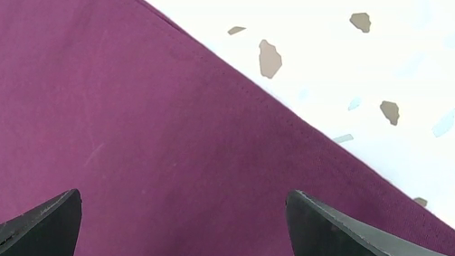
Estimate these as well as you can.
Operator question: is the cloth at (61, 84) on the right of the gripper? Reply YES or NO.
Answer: NO
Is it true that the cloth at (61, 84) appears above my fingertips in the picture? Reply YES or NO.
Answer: YES.
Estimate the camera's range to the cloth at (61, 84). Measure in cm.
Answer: 24.7 centimeters, roughly.
